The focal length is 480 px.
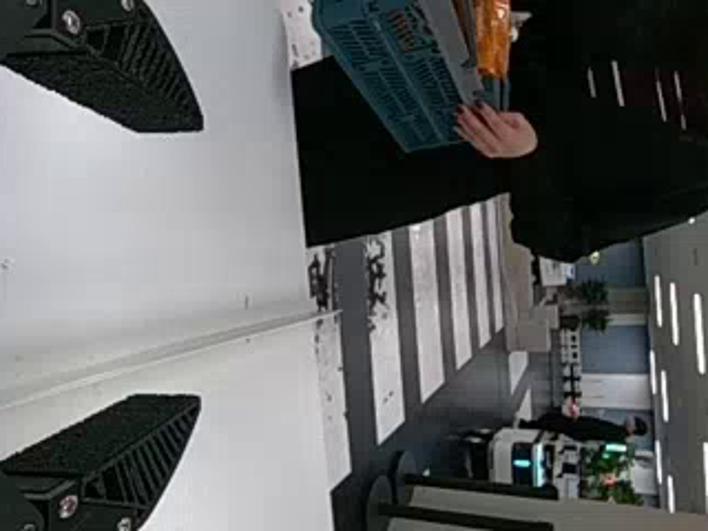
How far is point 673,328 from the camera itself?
9346 mm

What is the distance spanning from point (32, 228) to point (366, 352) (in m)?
2.259

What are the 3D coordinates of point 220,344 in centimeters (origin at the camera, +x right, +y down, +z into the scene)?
(-13.2, 7.8, 48.3)

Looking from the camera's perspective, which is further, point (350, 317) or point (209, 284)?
point (350, 317)

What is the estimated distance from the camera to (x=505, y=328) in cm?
646.4

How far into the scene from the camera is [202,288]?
510 mm

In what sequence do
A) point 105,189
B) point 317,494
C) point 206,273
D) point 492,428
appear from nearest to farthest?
point 105,189 → point 206,273 → point 317,494 → point 492,428

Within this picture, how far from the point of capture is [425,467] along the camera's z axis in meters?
3.285

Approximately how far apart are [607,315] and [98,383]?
15.137m

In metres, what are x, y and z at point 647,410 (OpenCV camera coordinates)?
(8.148, 4.040, 12.856)

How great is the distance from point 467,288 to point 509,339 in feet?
7.409

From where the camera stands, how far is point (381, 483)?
252.2cm

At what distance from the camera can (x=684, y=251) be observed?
7888 mm

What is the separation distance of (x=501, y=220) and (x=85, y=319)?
6658mm

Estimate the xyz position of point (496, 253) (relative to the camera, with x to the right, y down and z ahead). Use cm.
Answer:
(184.5, -15.7, 611.1)

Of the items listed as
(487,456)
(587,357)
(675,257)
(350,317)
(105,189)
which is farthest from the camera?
(587,357)

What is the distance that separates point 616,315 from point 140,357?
1512.8 centimetres

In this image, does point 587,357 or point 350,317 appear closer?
point 350,317

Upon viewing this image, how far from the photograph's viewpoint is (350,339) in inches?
94.64

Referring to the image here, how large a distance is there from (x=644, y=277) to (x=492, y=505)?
12.633 m

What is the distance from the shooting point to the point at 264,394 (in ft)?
1.894

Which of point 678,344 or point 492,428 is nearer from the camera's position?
point 492,428

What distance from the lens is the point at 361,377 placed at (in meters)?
2.478
